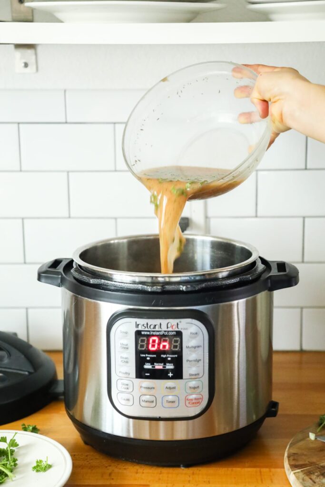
- farther object (the control panel at (159,365) | pixel (3,269)): pixel (3,269)
- farther object (the glass mixing bowl at (197,122) | the stainless steel pressure cooker at (168,346)): glass mixing bowl
- farther object (pixel (252,343) | the stainless steel inner pot at (147,259)): stainless steel inner pot at (147,259)
- depth reading for pixel (129,334) (inches): 42.1
- line length the stainless steel inner pot at (147,259) to the glass mixing bowl at (197,122) (inches): 8.5
- the stainless steel pressure cooker at (168,346) → the control panel at (159,365) length (inches): 1.0
- pixel (131,376) distance from lens (inches): 42.4
- real distance pixel (3,269) to pixel (129,334) (inches): 18.8
